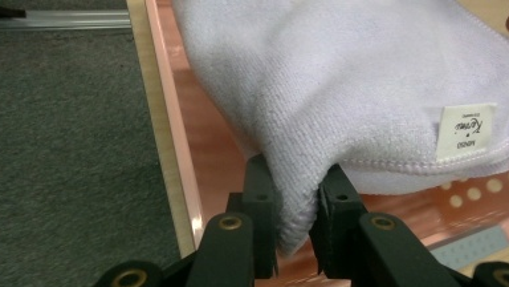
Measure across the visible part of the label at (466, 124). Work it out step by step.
Actual size ≈ 2.2 cm
Edge pixels: (466, 105), (466, 154)
Size in pixels = 154 - 105 = 49 px
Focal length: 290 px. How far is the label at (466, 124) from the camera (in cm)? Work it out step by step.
Distance from the camera = focal length * actual size / size in pixels = 290 * 2.2 / 49 = 13.0 cm
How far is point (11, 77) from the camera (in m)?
0.955
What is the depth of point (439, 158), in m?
0.123
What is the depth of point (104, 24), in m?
1.138
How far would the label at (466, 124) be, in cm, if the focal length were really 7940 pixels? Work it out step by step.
Distance from the camera = focal length * actual size / size in pixels = 7940 * 2.2 / 49 = 356.5 cm
